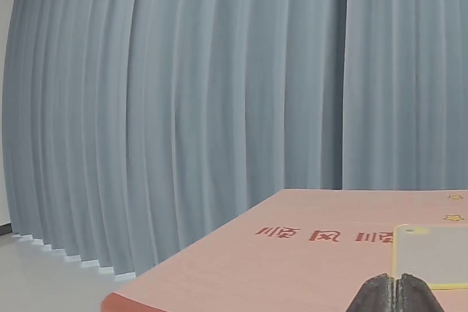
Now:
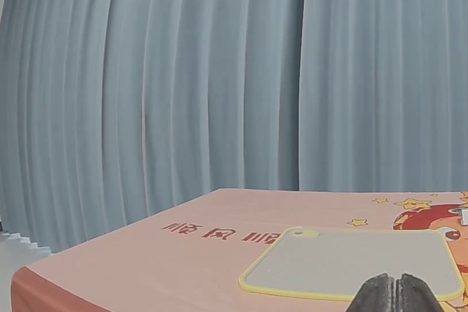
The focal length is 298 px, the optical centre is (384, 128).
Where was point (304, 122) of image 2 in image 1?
[348, 122]
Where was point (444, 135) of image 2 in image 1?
out of view
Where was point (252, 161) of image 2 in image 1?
[292, 161]
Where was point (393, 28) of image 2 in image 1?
[434, 29]
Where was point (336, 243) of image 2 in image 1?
[454, 238]
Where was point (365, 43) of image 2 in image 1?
[407, 43]
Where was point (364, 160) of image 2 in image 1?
[407, 160]
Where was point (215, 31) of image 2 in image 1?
[252, 28]
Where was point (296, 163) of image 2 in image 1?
[338, 163]
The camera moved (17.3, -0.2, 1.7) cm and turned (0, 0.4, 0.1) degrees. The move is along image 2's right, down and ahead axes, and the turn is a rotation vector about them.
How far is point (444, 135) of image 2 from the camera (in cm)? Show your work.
Match in image 1: out of view, so can't triangulate
Estimated depth ≈ 123.3 cm
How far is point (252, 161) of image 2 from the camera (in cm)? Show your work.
Match in image 1: (292, 161)
Lens distortion: too large to triangulate
Estimated depth ≈ 124.2 cm
